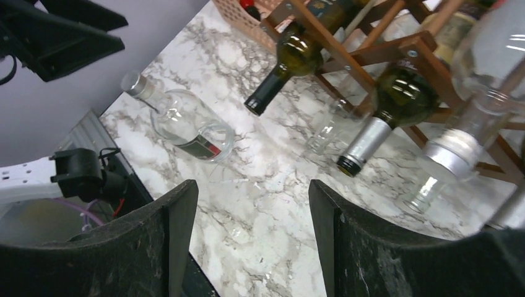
To be placed on the olive-green bottle at pixel 405,98, does the wine rack at pixel 414,46 have to go down or up in the frame? Answer: down
Tell me: right or left, which way does the olive-green bottle at pixel 405,98 have to move to be centred across the width of the photo? Answer: left
Is the wine rack at pixel 414,46 left or right of the fingertips from this viewpoint? Answer: right
